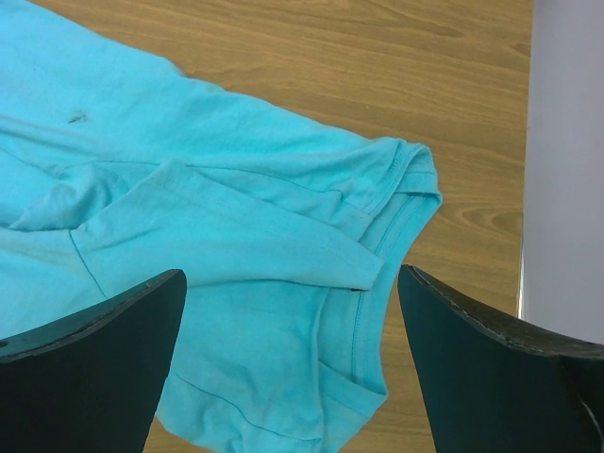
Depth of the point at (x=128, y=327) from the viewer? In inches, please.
I'd estimate 4.0 in.

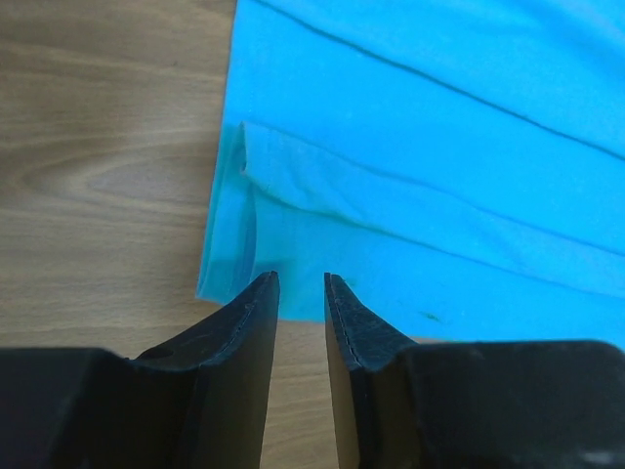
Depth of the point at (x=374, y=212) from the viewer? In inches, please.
I'd estimate 7.3 in.

